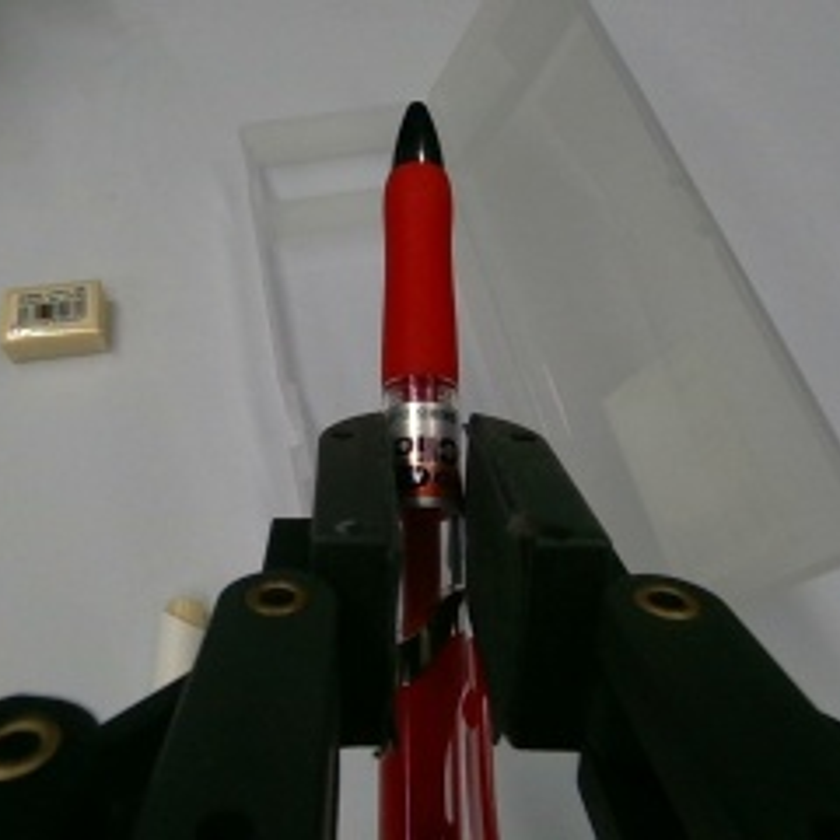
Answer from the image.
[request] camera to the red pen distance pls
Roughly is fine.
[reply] Approx. 3 in
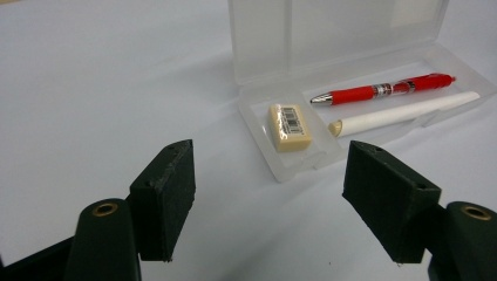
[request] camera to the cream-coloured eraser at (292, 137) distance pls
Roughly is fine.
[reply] Approx. 7 in
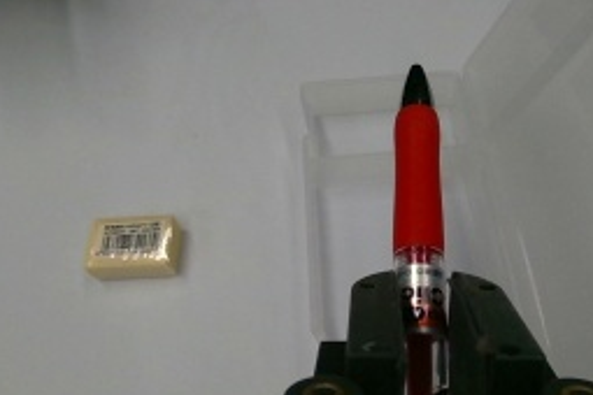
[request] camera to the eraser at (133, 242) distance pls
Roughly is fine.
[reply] Approx. 8 in
